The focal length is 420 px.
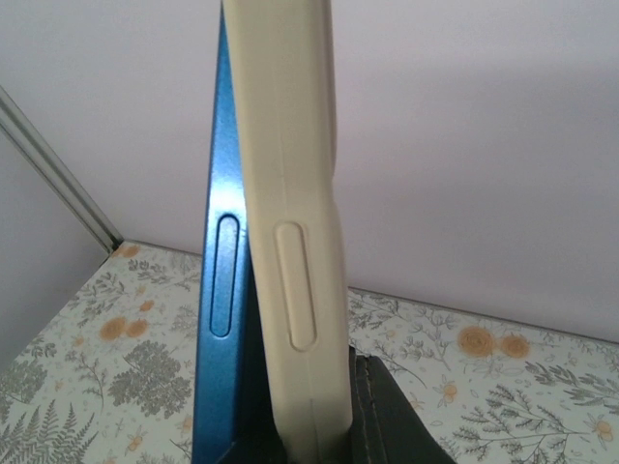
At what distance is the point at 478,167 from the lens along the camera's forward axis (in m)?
0.35

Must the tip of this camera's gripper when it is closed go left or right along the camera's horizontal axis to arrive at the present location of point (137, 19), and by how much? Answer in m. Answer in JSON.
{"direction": "left", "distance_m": 0.165}

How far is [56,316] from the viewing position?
0.66 m

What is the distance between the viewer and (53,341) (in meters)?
0.62

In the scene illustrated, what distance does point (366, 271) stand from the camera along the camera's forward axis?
20.65 inches

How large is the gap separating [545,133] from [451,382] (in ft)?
0.88

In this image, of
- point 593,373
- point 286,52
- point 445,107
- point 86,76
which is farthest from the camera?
point 86,76

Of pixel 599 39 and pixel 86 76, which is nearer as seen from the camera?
pixel 599 39

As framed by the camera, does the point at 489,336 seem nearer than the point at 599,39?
No

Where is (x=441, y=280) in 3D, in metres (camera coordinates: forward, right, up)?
(0.477, 0.154, -0.057)

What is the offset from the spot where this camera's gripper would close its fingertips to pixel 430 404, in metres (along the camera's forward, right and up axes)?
(0.328, 0.121, -0.144)

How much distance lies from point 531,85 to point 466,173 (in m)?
0.09

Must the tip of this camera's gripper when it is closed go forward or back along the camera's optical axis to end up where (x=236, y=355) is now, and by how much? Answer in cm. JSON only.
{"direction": "back", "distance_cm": 3.0}

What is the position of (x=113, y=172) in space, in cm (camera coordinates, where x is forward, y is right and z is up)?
(61.7, -28.6, 8.7)

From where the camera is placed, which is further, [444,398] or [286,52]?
[444,398]

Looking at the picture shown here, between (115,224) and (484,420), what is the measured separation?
650 millimetres

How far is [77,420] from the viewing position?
51.5 centimetres

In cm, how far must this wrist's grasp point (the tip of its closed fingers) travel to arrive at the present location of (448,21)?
26.7

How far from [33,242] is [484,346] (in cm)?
67.4

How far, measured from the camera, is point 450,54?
0.29 m

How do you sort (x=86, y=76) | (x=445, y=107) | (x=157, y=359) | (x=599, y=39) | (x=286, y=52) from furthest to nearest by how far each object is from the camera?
(x=157, y=359)
(x=86, y=76)
(x=445, y=107)
(x=599, y=39)
(x=286, y=52)

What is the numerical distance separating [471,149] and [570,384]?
0.26 m

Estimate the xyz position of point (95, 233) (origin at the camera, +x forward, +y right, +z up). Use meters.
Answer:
(0.749, -0.380, -0.003)

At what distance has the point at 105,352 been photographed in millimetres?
580

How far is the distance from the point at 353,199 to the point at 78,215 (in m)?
0.52

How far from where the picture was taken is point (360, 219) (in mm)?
459

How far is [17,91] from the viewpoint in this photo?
571 millimetres
